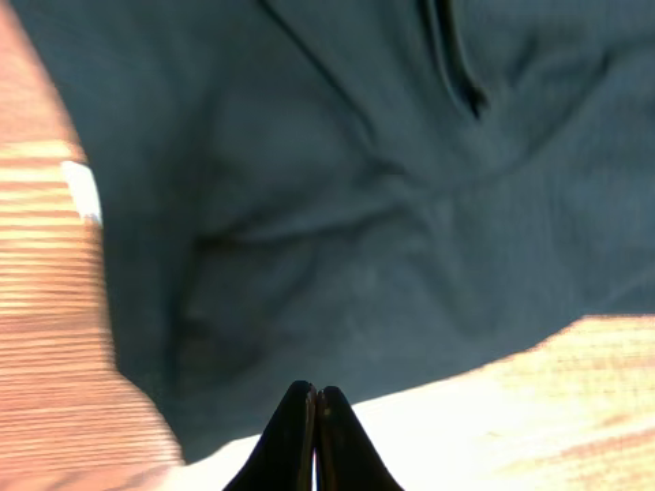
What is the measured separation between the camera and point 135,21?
0.160 meters

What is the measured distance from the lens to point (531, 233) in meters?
0.209

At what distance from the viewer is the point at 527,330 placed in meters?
0.227

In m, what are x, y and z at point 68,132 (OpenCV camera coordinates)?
(-0.101, -0.044, 0.170)

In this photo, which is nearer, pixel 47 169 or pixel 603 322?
pixel 47 169

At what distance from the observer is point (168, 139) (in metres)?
0.175

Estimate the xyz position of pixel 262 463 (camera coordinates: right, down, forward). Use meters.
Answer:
(-0.009, 0.030, 0.060)

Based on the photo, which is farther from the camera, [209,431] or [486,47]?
[209,431]

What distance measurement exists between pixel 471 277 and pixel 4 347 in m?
0.217

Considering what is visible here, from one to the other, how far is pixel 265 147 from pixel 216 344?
9.4 centimetres

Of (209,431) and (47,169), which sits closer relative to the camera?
(47,169)

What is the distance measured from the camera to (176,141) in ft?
0.577

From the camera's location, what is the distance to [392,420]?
23.6 centimetres

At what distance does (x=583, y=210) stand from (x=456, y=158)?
6.9cm

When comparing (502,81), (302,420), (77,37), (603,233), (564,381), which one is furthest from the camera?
(564,381)

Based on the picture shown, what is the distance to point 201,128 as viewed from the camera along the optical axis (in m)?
0.176

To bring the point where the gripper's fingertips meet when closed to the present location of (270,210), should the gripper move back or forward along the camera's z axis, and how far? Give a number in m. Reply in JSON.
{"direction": "forward", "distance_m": 0.095}

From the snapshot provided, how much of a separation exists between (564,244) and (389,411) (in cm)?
12.1

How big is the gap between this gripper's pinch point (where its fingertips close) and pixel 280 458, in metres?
0.034

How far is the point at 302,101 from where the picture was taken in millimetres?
177

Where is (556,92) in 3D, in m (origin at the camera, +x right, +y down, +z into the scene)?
(0.097, -0.065, 0.189)

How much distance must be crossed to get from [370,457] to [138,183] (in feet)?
0.506

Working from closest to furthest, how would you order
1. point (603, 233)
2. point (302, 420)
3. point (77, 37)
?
point (302, 420) < point (77, 37) < point (603, 233)

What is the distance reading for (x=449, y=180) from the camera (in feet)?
0.641

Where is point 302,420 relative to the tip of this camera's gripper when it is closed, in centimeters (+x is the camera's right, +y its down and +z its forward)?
(-0.2, -0.5, -2.1)

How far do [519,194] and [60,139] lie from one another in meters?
0.195

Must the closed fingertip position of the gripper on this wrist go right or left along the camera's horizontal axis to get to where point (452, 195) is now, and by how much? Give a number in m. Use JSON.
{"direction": "right", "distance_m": 0.058}
